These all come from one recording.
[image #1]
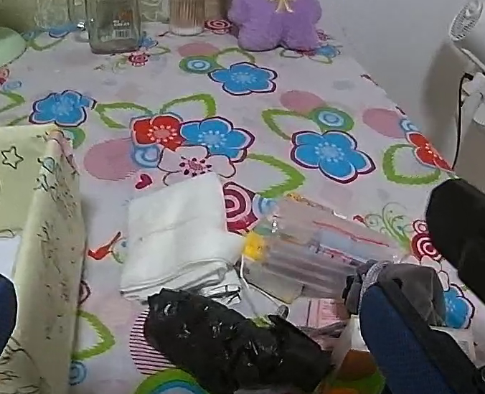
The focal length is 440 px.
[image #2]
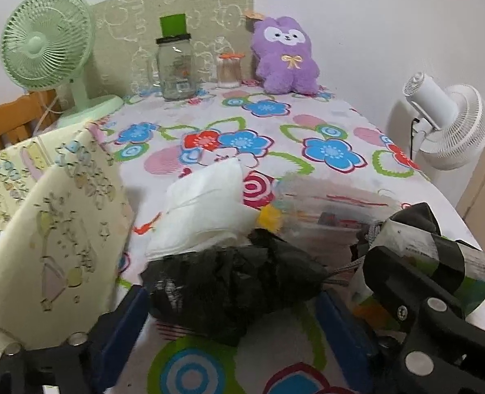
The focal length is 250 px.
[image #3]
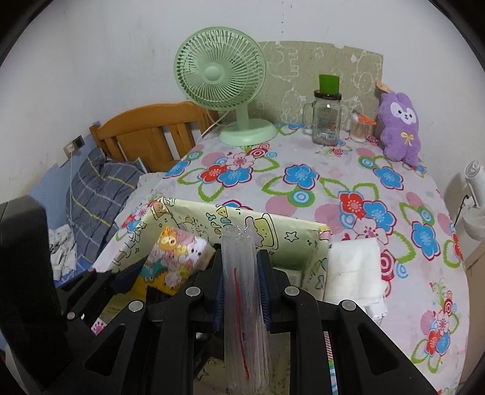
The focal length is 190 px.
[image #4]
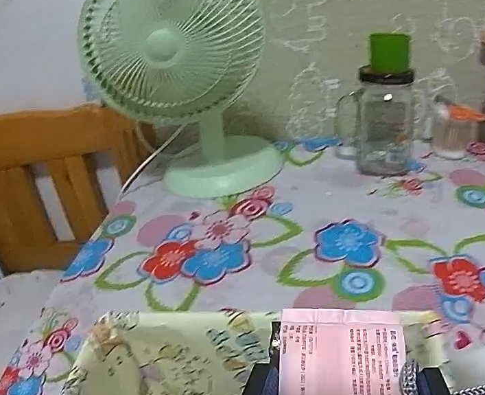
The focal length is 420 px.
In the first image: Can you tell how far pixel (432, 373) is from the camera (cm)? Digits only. 7.5
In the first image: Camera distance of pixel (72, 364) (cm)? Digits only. 23.1
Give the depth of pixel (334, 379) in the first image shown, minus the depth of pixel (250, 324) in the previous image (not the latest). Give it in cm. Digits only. 13.4
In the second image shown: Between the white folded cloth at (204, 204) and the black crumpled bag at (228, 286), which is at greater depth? white folded cloth
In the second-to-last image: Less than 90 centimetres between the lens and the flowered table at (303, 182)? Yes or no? Yes
